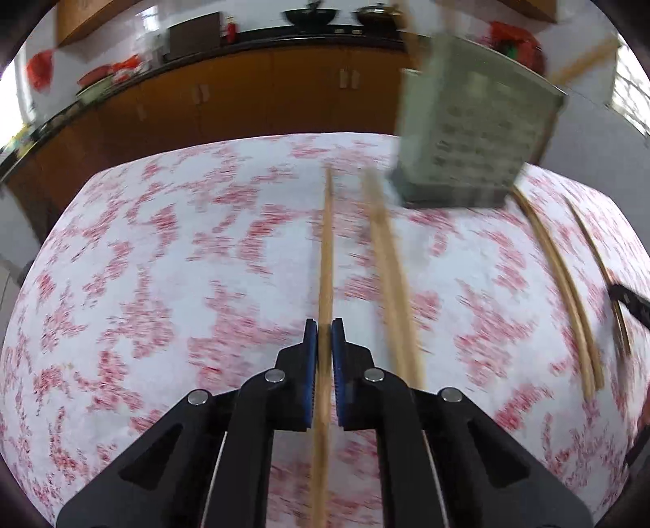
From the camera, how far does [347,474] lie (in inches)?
3.33

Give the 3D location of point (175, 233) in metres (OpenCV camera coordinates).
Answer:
(-0.120, -0.025, 0.177)

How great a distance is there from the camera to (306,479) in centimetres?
8.3

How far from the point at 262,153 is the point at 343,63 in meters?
1.099

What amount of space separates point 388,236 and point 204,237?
0.441 ft

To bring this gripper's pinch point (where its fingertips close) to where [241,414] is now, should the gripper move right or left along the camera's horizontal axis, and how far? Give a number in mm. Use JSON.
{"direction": "left", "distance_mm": 23}

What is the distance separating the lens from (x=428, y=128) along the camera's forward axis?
142 mm

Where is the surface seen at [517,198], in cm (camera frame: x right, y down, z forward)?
(22.2, -7.5, 21.8)

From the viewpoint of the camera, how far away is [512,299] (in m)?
0.140

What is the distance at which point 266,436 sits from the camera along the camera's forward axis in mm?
54

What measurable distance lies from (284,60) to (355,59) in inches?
13.27

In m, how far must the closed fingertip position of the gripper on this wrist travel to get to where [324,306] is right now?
0.013

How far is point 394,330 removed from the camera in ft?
0.421

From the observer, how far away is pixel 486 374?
4.37 inches

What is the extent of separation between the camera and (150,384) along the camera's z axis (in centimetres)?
10.5

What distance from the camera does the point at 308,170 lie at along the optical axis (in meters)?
0.226

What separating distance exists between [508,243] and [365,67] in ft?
3.983

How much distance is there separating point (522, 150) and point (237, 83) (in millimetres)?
1287

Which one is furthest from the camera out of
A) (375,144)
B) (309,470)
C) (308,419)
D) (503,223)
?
(375,144)

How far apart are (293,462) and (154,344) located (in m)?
0.102

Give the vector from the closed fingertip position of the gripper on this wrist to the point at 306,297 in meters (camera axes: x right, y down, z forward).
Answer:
(-0.010, -0.015, 0.014)

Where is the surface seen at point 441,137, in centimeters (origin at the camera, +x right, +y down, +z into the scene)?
(8.2, -8.9, 14.6)

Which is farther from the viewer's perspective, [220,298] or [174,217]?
[174,217]

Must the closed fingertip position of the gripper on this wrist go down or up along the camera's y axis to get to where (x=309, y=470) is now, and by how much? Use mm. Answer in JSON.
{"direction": "down", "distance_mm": 60}

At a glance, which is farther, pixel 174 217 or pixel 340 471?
pixel 174 217

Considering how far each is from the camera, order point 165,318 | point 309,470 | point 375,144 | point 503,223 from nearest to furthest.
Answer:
point 309,470 < point 165,318 < point 503,223 < point 375,144

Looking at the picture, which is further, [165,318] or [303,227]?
[303,227]
